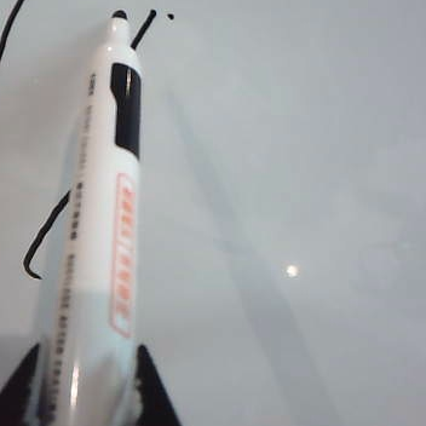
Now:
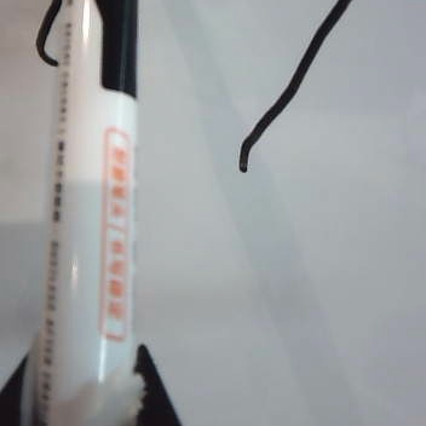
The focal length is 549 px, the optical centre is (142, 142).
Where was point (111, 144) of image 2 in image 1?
moved
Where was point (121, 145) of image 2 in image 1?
moved
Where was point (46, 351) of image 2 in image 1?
on the gripper
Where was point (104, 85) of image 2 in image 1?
moved
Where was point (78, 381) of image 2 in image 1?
moved
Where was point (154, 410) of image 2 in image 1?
on the gripper
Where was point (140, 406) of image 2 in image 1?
on the gripper
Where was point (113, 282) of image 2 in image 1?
moved
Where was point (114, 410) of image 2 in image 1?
moved
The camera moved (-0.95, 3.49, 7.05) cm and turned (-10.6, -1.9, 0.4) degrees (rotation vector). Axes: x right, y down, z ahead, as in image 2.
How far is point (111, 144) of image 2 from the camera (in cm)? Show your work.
Same point in image 1: it moved, so can't triangulate
Depth ≈ 9.7 cm
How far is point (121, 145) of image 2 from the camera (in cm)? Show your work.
Same point in image 1: it moved, so can't triangulate
Depth ≈ 9.8 cm
